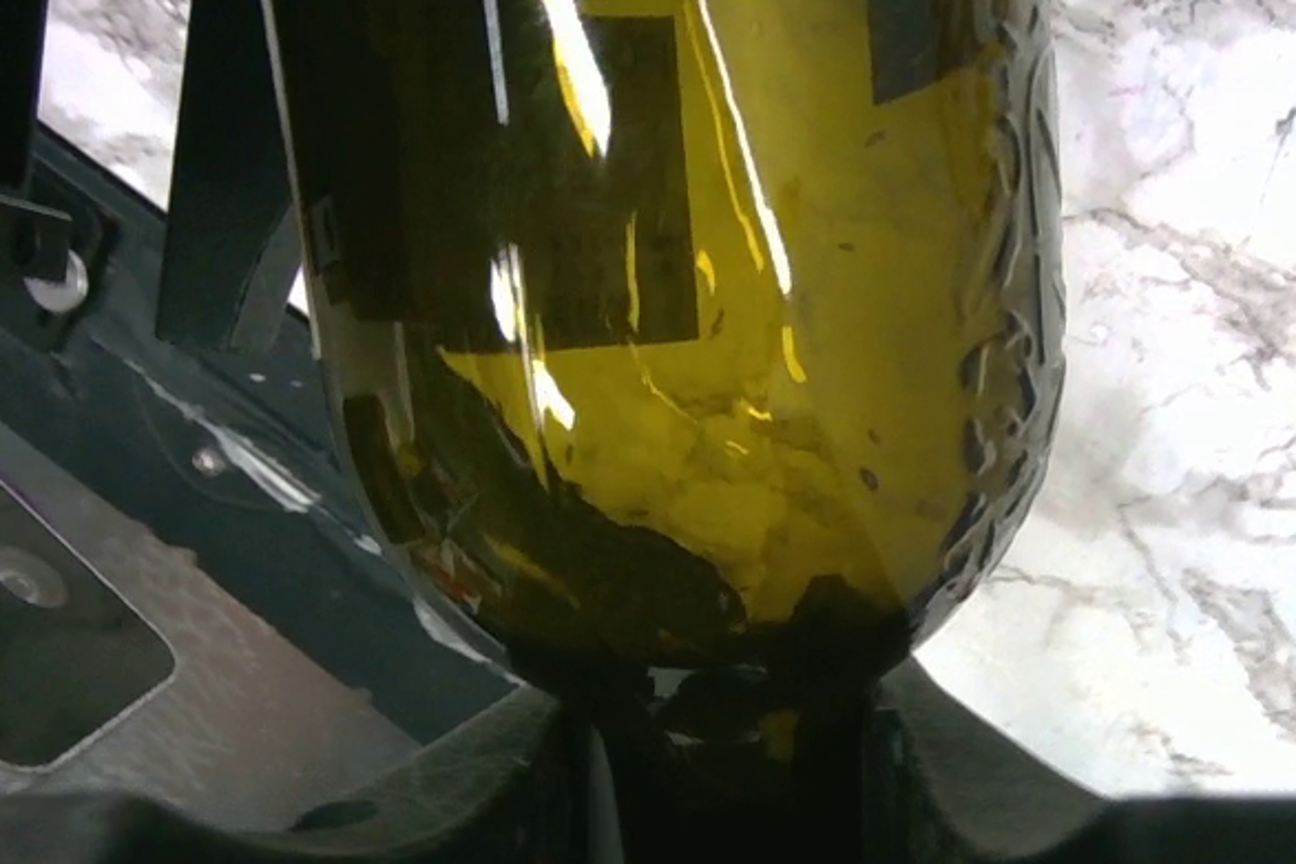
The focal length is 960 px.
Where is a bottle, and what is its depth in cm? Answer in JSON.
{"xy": [675, 184], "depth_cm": 8.6}
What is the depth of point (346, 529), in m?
0.399
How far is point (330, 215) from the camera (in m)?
0.092
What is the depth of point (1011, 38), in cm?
9.5
